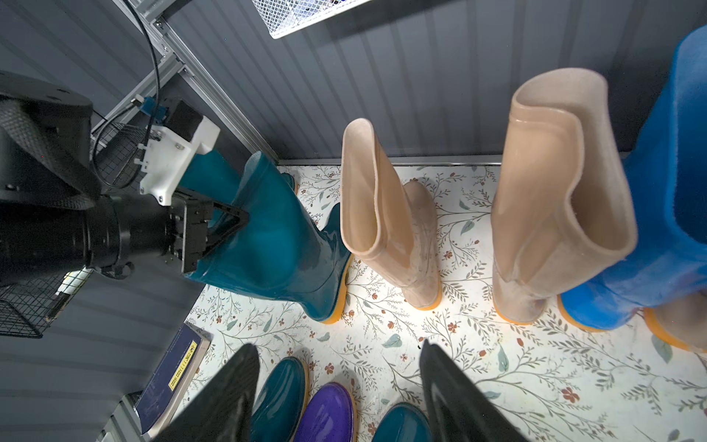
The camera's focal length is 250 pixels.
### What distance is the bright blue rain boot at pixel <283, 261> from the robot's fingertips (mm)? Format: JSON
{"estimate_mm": 248}

